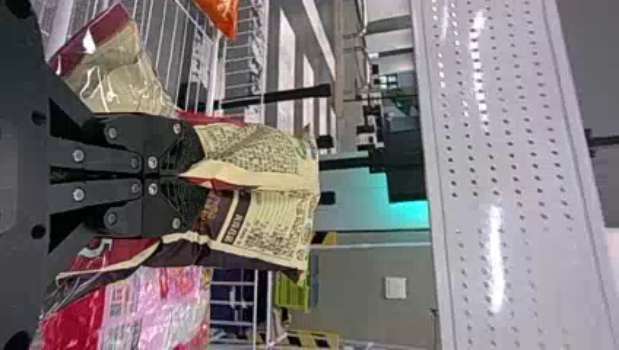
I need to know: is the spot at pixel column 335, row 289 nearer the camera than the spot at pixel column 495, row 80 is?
No
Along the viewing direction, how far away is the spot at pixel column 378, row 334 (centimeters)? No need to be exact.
Its depth is about 177 cm.
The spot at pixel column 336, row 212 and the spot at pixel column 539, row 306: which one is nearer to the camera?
The spot at pixel column 539, row 306 is the nearer one.
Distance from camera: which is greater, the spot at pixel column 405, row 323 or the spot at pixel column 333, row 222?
It would be the spot at pixel column 333, row 222.
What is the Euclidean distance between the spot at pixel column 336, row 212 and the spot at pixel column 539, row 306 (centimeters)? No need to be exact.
Just about 180 cm.
